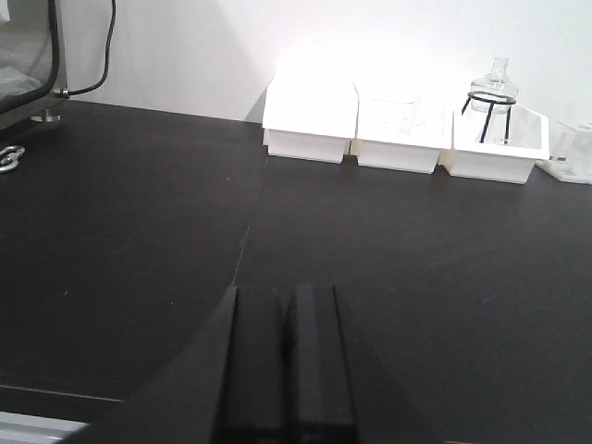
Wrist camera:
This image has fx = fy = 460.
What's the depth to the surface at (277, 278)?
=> roughly 45.0cm
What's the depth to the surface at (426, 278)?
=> roughly 47.9cm
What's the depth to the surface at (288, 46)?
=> roughly 91.0cm
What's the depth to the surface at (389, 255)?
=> roughly 51.7cm
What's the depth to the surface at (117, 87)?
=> roughly 96.7cm
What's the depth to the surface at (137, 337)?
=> roughly 36.0cm
